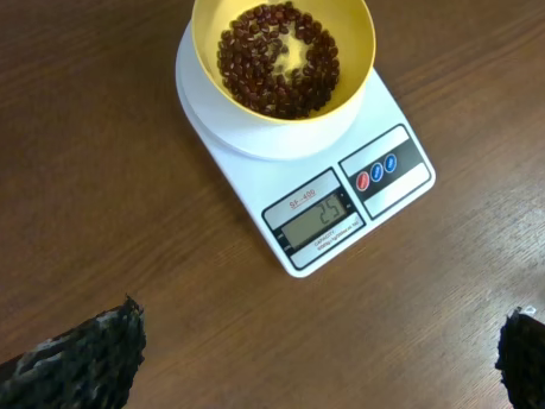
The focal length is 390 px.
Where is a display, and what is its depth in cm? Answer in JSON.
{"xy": [325, 212], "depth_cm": 31.0}
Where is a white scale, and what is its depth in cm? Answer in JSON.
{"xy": [325, 176], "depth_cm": 30.9}
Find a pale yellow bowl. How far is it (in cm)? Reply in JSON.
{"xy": [336, 6], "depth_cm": 28.2}
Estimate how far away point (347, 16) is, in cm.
28.0
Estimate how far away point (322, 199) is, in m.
0.308
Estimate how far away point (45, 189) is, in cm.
28.6
